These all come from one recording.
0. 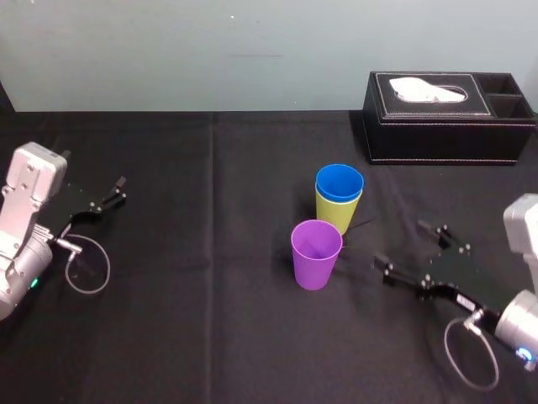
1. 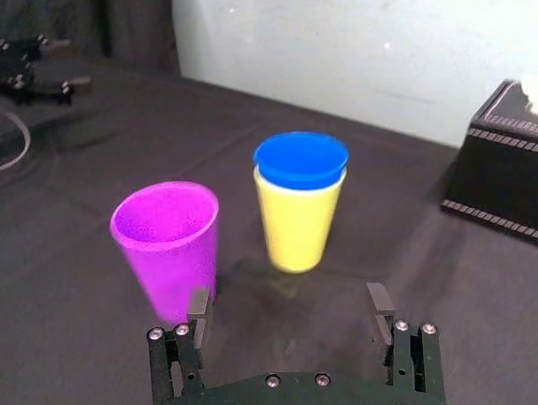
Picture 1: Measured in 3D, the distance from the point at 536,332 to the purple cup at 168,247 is 25.0 centimeters.
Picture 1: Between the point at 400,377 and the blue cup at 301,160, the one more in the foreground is the point at 400,377.
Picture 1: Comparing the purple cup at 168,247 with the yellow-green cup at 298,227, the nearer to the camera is the purple cup.
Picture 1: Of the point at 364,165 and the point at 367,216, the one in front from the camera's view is the point at 367,216.
